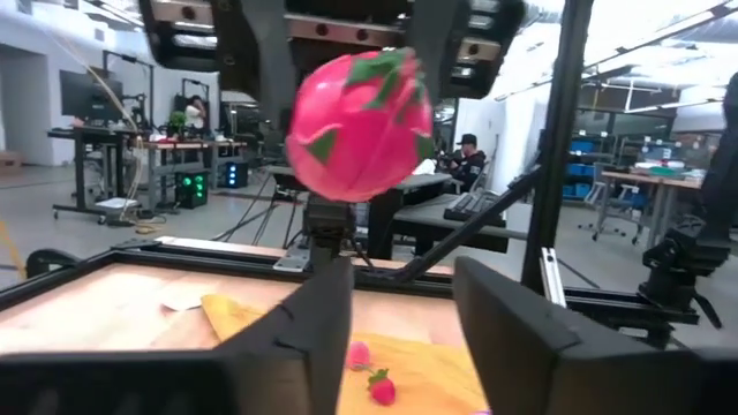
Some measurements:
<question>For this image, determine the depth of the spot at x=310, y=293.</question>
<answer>Around 8 cm.</answer>
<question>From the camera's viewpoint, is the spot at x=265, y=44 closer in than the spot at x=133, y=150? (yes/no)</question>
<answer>Yes.</answer>
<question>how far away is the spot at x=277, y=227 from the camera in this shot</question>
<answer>Around 345 cm.</answer>
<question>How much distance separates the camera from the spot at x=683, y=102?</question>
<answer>Around 443 cm.</answer>
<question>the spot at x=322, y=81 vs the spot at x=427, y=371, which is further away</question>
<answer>The spot at x=427, y=371.</answer>
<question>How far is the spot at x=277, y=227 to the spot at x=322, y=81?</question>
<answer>Around 345 cm.</answer>
